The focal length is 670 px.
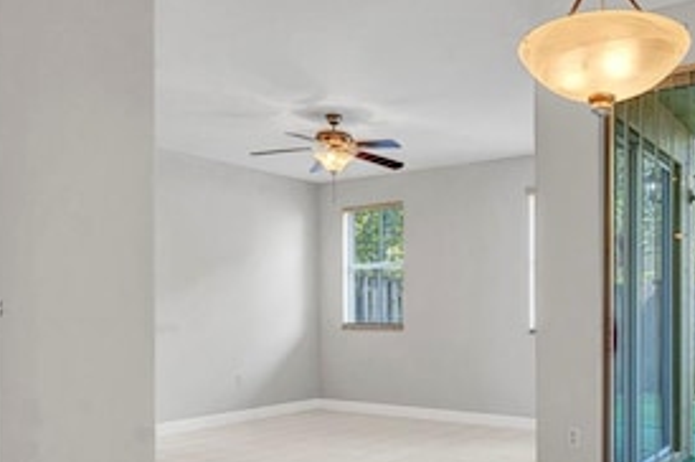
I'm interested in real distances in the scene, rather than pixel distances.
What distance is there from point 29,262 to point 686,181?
3316 millimetres

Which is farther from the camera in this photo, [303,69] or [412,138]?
[412,138]

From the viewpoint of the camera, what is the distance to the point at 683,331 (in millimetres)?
3827

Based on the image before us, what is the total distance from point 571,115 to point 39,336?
2973 millimetres

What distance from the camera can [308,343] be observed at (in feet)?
28.5

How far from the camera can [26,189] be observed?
3343 millimetres

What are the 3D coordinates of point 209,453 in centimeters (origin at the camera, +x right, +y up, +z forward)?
(-116, -199, 618)

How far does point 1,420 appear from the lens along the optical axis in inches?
124

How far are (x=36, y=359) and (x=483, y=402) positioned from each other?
16.1 ft

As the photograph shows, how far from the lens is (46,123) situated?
3.44 m

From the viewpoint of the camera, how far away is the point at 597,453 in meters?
3.59

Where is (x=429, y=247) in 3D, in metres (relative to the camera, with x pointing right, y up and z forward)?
(1.00, -0.21, 7.79)

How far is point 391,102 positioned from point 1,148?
9.85 ft

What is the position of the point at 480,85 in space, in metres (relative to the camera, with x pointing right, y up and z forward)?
(1.02, 1.06, 5.05)

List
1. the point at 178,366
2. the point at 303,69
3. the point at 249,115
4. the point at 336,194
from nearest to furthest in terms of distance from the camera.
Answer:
the point at 303,69 < the point at 249,115 < the point at 178,366 < the point at 336,194

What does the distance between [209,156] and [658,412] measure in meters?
5.44

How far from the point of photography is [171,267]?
7.49m

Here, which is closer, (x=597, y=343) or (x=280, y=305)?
(x=597, y=343)

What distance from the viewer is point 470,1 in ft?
12.4

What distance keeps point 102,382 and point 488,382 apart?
4.57 m

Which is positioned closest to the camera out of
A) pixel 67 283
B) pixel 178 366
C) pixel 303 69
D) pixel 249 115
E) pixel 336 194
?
pixel 67 283

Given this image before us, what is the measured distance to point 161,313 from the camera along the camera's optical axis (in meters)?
7.32

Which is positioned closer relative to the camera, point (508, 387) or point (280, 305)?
point (508, 387)
